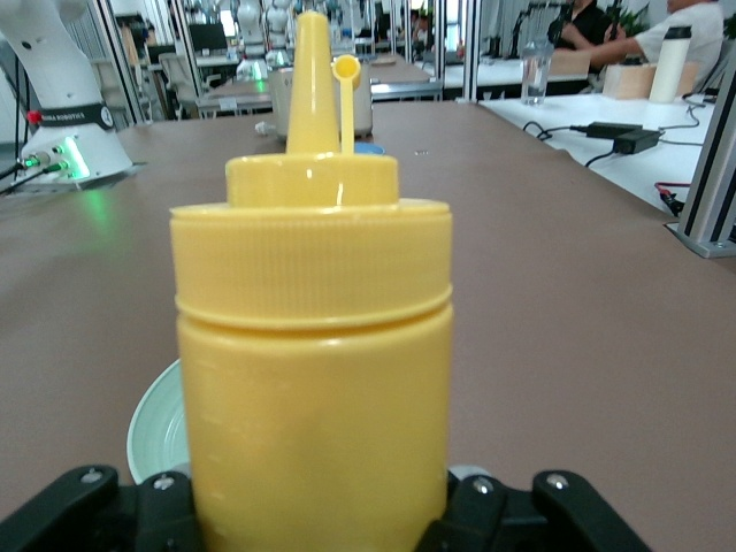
[request] distance from the spot at pixel (x=39, y=20) to the spot at pixel (x=107, y=406)? In inches, please.
[reply] Close to 31.5 inches.
[request] Please report the distance between the lens and the spot at pixel (x=107, y=406). In inches, please.
[reply] 13.9 inches or so.
[request] Give the depth of the spot at pixel (x=209, y=412) relative to the camera. In inches, please.
[reply] The depth is 3.2 inches.
[request] What is the depth separation between the spot at pixel (x=685, y=343) and the spot at pixel (x=39, y=20), the farther of the two? In inches, please.
[reply] Depth difference is 15.9 inches.
[request] How far are the spot at pixel (x=209, y=412) and the spot at pixel (x=221, y=252) from each other? In inches, please.
[reply] approx 1.2 inches
[request] Is the spot at pixel (x=150, y=155) nearer to the point the photo was taken from than the spot at pixel (x=45, y=497)? (yes/no)
[reply] no
[request] Range to the spot at pixel (x=221, y=252)? In inches, please.
[reply] Its depth is about 2.9 inches.
[request] distance the spot at pixel (x=45, y=497) and the spot at pixel (x=150, y=155)
In inches, please.
[reply] Looks like 46.8 inches.
